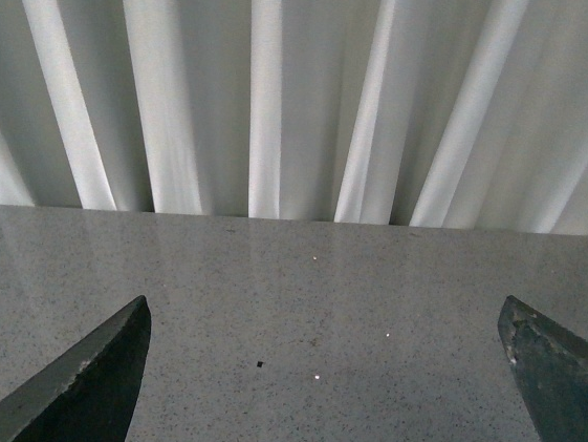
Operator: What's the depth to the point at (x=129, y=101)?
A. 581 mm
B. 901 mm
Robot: A
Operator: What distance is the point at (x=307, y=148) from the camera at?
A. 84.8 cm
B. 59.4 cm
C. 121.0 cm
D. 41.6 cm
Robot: B
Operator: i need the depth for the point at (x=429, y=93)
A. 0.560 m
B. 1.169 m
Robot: A
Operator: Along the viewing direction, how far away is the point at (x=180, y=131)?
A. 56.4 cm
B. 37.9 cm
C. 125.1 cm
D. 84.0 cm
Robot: A
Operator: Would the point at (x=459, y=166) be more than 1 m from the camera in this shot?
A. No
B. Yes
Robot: A
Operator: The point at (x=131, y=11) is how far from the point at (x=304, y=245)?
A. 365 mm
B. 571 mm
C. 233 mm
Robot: A
